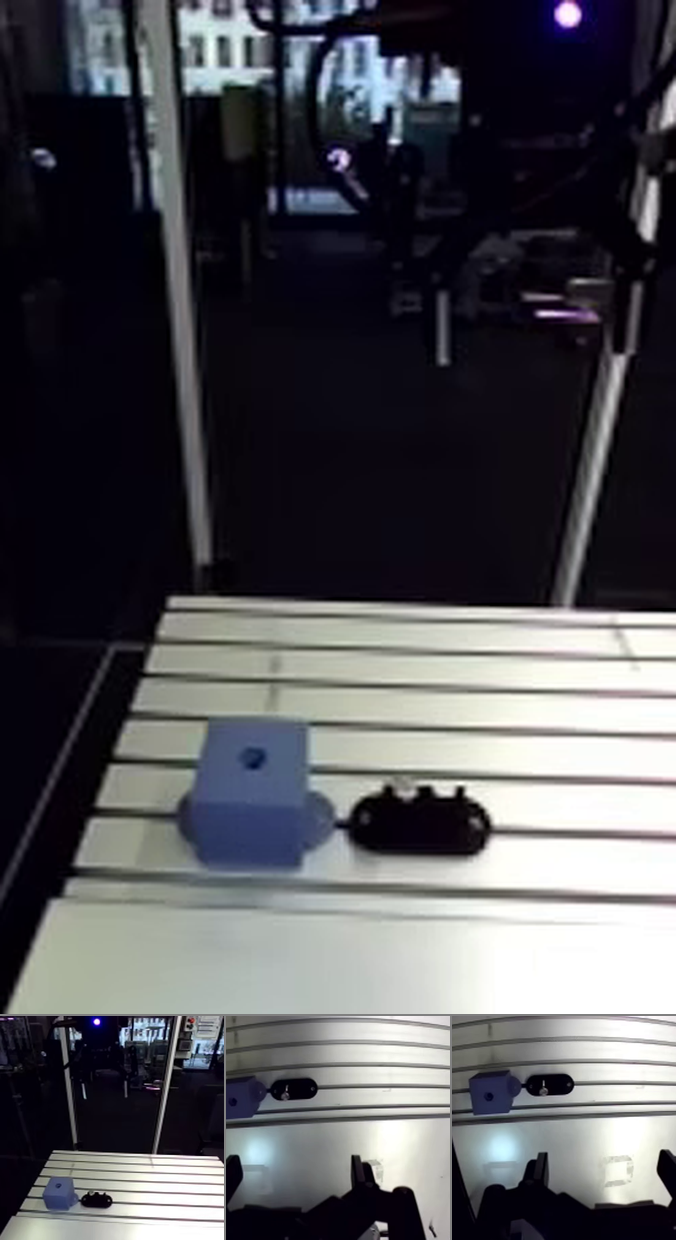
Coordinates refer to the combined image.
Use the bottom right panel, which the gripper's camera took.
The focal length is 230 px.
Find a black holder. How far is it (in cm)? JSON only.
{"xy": [556, 1084], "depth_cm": 48.7}
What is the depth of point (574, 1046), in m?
0.466
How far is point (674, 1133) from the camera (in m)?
0.561
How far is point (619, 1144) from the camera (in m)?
0.559
